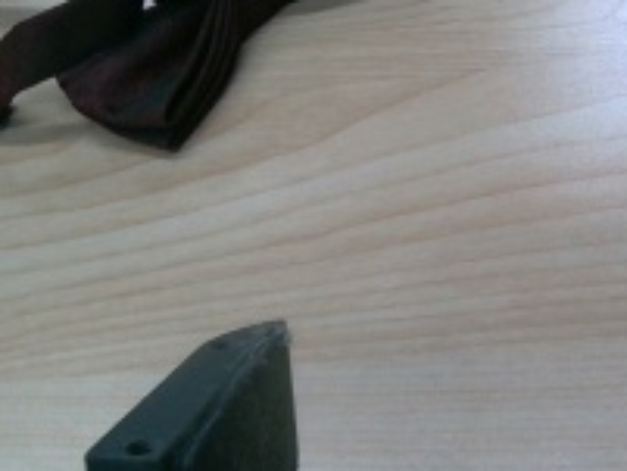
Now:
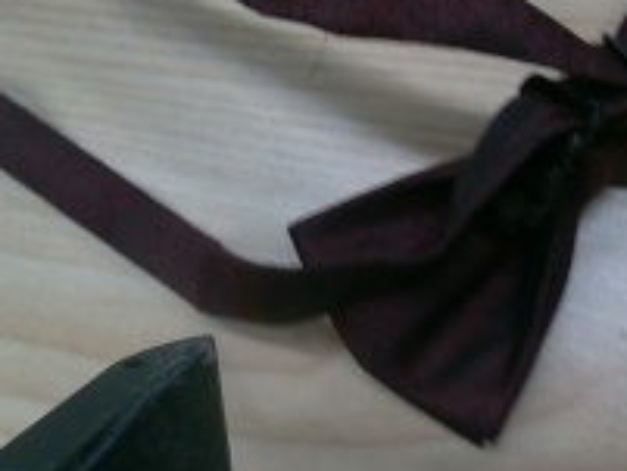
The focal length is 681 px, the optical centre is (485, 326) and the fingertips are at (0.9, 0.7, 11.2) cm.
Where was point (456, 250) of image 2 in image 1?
[148, 21]
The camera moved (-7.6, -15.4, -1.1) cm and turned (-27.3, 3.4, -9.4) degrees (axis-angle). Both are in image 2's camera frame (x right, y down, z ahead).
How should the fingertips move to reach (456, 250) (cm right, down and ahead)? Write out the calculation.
In image 1: (148, 21)
Lens distortion: small
Without the rotation = (148, 21) rotated by (27.3, -3.4, 9.4) degrees = (26, -661)
Parallax in y = -661 − 250 = -911 px
Pixels from centre = -661 − 326 = -987 px
Depth = (focal length × move down − pixels from centre × move ahead) / parallax = (681 × (-15.4) − (-987) × (-1.1)) / (-911) = (-10487.4 − 1085.7) / (-911) = -11573.1 / (-911) = 12.7 cm
Right of the camera = (x − centre x) × depth / focal length = (456 − 485) × 12.7 / 681 = -0.5 cm
Down from the camera = (y − centre y) × depth / focal length = (250 − 326) × 12.7 / 681 = -1.4 cm
From the fingertips = (right, down, depth) − fingertips = (-0.5, -1.4, 12.7) − (0.9, 0.7, 11.2) = (-1.4, -2.1, 1.5) cm
Between the fingers? no
